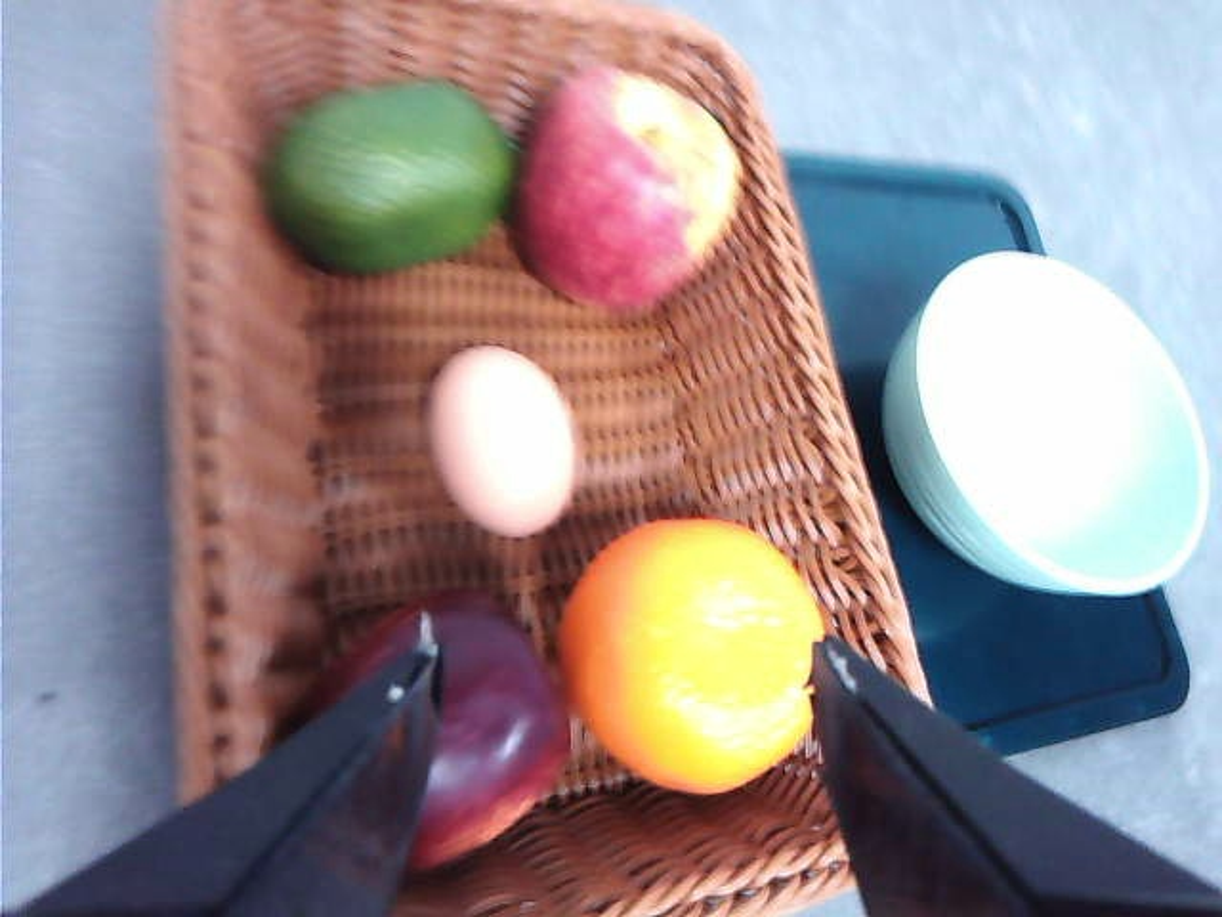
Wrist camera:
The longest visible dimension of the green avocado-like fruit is 77 mm.
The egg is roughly 45 mm across.
